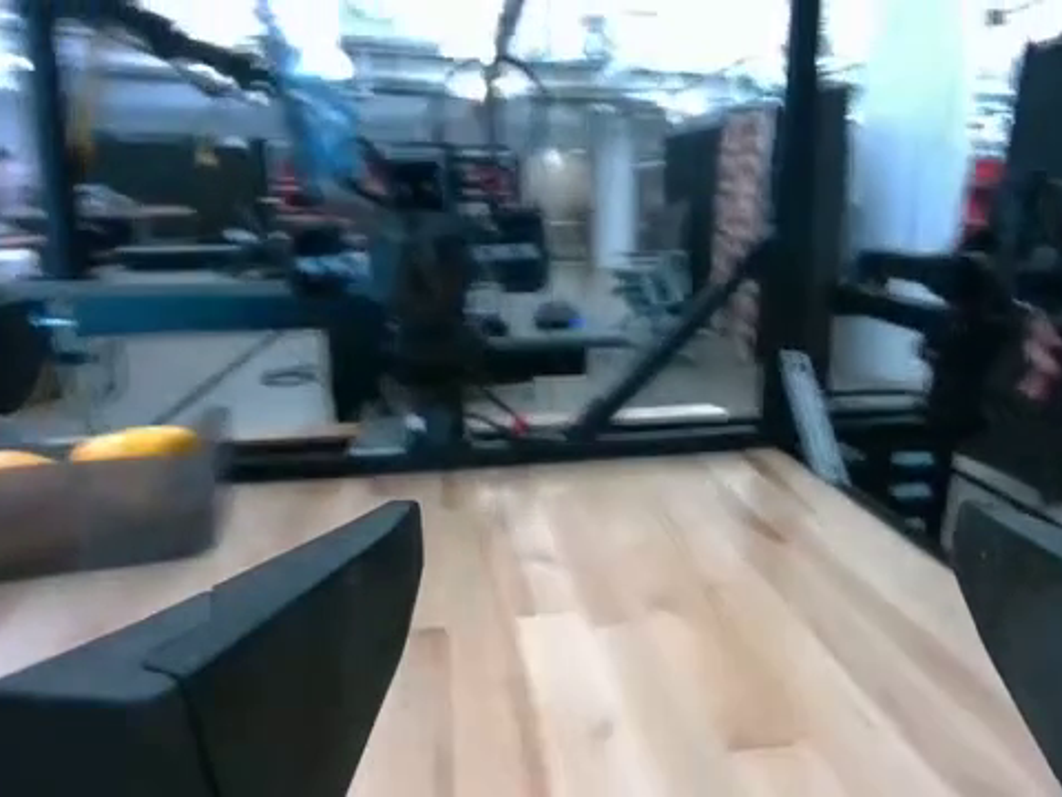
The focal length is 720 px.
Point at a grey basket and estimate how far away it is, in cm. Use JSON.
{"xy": [69, 516], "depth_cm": 48.9}
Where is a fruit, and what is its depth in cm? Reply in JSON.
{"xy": [147, 441], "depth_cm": 54.2}
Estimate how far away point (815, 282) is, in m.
0.765
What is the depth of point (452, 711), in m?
0.372
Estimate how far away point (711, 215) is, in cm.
435.1
